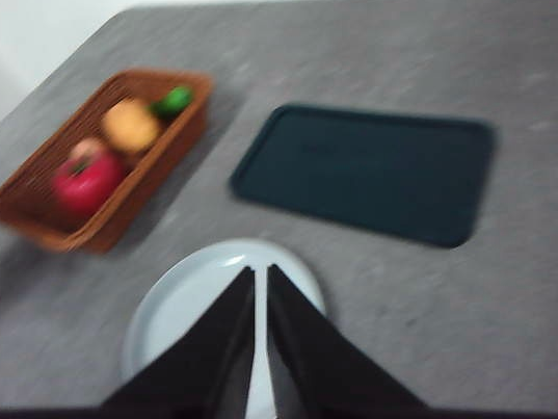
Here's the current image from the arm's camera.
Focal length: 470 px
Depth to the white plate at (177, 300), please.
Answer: ~46.8 cm
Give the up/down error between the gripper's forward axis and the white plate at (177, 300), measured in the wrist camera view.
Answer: Down: 22.1 cm
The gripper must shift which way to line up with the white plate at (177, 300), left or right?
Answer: Left
